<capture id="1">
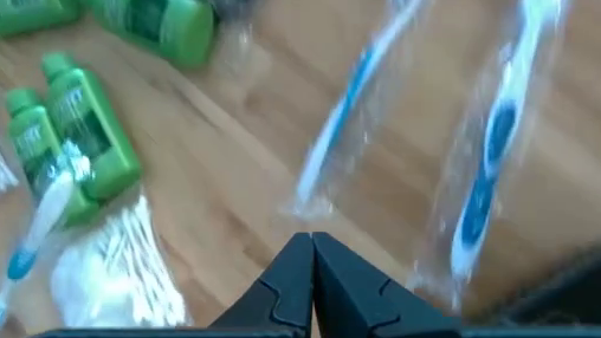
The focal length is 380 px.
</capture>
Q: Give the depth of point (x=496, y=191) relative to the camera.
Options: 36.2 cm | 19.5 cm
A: 19.5 cm
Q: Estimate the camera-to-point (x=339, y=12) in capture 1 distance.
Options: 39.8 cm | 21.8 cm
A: 21.8 cm
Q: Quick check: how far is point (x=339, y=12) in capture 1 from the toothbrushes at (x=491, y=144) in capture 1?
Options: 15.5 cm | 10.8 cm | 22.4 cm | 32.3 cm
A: 10.8 cm
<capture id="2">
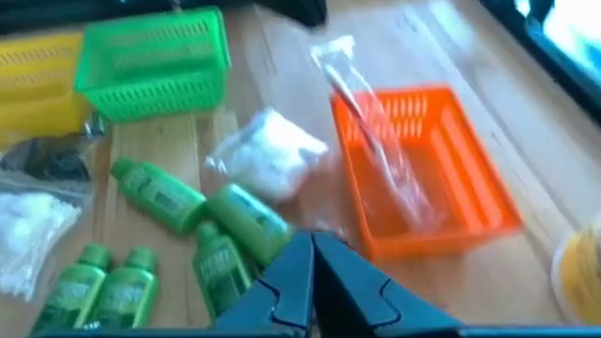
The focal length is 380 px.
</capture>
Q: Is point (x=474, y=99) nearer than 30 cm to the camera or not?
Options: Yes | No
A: No
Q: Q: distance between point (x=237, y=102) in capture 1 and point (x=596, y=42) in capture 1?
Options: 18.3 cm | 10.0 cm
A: 18.3 cm
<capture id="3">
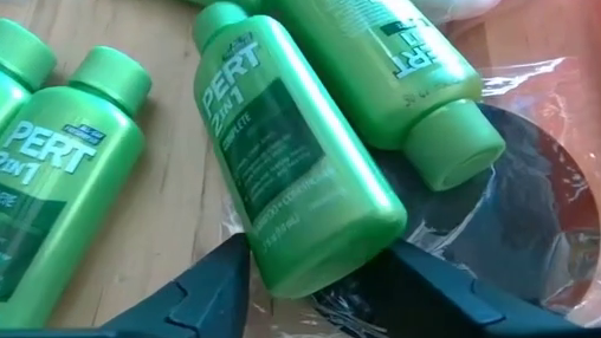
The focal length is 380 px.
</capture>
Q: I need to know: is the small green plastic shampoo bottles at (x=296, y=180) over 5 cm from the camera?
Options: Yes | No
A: Yes
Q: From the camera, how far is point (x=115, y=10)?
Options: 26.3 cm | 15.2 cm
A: 15.2 cm
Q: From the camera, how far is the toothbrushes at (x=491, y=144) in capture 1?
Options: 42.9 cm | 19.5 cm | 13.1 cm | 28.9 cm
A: 19.5 cm
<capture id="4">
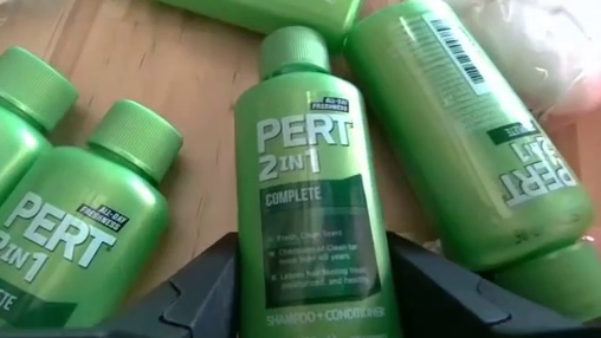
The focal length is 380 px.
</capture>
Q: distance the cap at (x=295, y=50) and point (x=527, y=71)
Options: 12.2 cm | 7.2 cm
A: 7.2 cm
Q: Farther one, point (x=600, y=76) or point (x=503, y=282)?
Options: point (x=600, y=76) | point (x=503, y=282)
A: point (x=600, y=76)
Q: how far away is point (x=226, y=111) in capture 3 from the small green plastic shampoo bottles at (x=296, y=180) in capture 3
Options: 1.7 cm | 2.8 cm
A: 2.8 cm
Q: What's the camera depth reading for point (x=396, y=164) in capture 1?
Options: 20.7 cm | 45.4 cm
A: 20.7 cm
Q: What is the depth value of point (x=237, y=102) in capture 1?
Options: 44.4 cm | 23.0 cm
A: 23.0 cm
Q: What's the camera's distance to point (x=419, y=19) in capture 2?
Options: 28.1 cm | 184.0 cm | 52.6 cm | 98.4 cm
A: 52.6 cm
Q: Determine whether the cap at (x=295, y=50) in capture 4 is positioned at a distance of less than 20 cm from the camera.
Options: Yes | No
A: Yes
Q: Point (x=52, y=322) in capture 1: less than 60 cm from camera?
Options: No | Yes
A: Yes
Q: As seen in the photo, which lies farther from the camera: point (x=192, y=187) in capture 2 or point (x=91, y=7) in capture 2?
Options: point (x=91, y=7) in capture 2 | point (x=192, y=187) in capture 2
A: point (x=91, y=7) in capture 2
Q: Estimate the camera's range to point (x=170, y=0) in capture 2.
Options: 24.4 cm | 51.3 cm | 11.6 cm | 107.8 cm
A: 51.3 cm
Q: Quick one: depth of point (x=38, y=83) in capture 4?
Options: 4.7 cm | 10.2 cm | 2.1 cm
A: 10.2 cm
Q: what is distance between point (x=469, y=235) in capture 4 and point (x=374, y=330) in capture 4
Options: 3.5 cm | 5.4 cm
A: 3.5 cm
